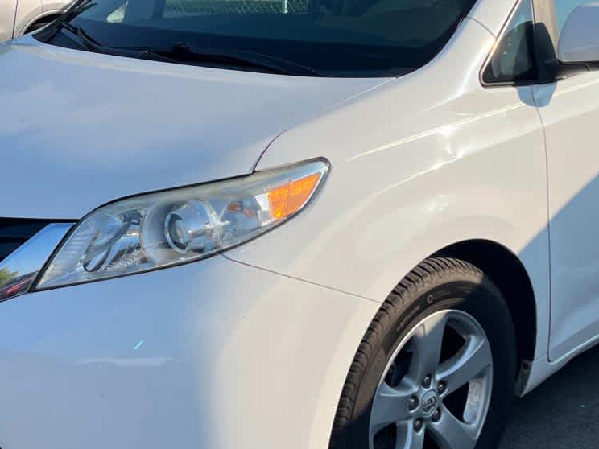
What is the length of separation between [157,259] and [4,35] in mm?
6960

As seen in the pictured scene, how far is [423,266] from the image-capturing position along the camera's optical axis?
2576mm

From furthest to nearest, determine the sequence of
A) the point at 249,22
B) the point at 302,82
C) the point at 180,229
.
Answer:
the point at 249,22
the point at 302,82
the point at 180,229

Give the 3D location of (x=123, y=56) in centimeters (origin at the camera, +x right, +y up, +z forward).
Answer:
(-54, 51, 317)

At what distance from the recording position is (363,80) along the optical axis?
268 centimetres

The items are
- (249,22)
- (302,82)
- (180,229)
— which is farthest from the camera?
(249,22)

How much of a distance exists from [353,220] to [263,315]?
33 cm

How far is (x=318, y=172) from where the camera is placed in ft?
7.78

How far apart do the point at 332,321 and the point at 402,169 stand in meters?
0.43

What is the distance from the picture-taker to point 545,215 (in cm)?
290

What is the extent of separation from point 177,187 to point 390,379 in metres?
0.77

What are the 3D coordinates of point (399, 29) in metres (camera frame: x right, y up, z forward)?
(0.29, 0.56, 2.94)

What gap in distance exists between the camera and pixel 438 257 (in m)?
2.64

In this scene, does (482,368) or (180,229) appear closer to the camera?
(180,229)

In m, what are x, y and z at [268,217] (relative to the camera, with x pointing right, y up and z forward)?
(-0.07, 0.02, 2.30)

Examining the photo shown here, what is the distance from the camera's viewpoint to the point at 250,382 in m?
2.23

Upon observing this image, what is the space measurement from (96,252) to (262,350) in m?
0.42

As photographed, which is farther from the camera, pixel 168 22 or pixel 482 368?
pixel 168 22

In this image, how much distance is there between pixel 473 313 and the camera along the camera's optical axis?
2770 mm

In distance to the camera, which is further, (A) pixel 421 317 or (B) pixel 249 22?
(B) pixel 249 22

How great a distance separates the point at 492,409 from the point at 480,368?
0.15 m

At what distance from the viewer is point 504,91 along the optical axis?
2.82 m

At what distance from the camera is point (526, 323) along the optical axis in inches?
118
